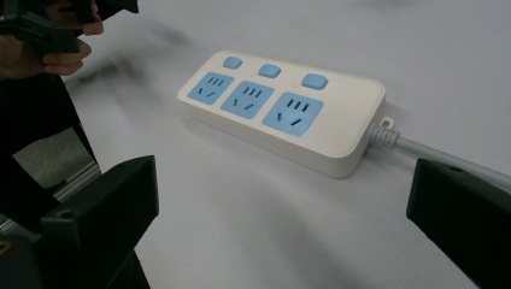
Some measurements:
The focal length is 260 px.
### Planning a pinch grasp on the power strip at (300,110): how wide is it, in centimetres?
7.4 cm

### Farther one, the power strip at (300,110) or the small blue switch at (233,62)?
the small blue switch

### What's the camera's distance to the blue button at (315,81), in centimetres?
19.5 cm

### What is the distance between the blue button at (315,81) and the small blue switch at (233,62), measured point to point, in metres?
0.084 m

